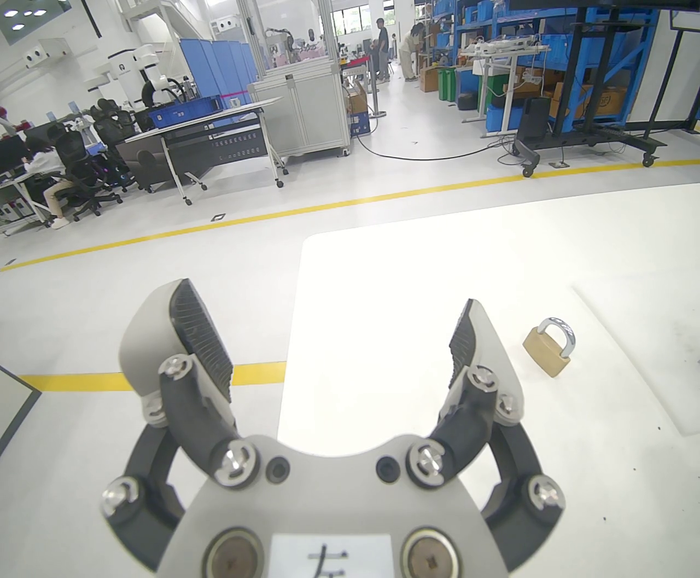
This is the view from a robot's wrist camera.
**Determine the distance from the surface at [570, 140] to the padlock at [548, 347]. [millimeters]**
2550 mm

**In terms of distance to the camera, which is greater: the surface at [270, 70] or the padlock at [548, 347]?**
the surface at [270, 70]

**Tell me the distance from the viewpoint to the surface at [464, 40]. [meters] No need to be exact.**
3.87 m

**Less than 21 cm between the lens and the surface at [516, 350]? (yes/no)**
no

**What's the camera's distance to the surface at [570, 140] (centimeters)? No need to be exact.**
188 cm

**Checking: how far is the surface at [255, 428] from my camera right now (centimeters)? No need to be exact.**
94 cm

